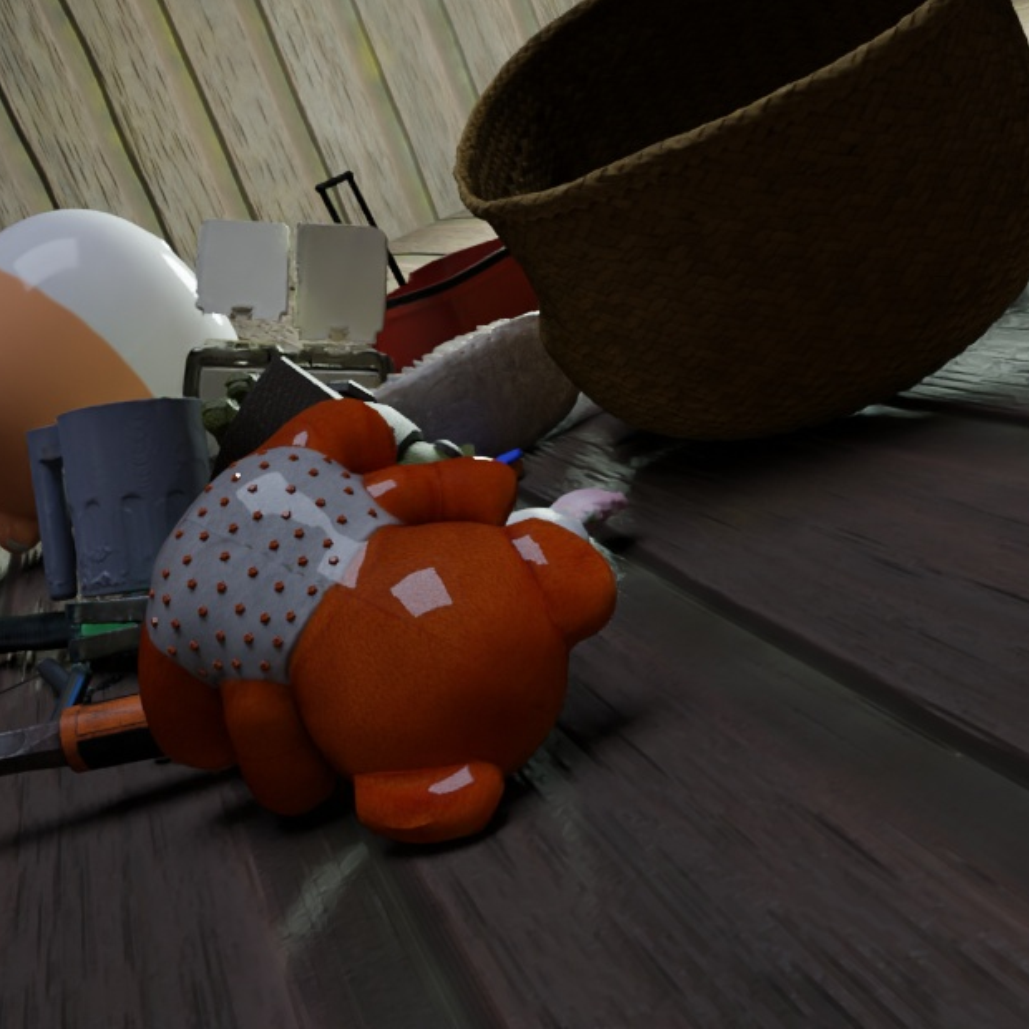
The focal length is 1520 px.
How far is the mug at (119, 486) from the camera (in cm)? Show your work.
Edges: (119, 402), (119, 595)
Real size: about 11.1 cm
Apparent size = 595 - 402 = 193 px
Depth = focal length * real size / apparent size = 1520 * 11.1 / 193 = 87.4 cm
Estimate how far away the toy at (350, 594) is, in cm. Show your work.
Edges: (161, 549), (564, 699)
Real size: about 16.2 cm
Apparent size = sqrt((564 - 161)^2 + (699 - 549)^2) = 430 px
Depth = focal length * real size / apparent size = 1520 * 16.2 / 430 = 57.3 cm
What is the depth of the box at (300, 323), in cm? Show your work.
Edges: (213, 220), (213, 474)
Real size: about 17.3 cm
Apparent size = 474 - 220 = 254 px
Depth = focal length * real size / apparent size = 1520 * 17.3 / 254 = 103.5 cm
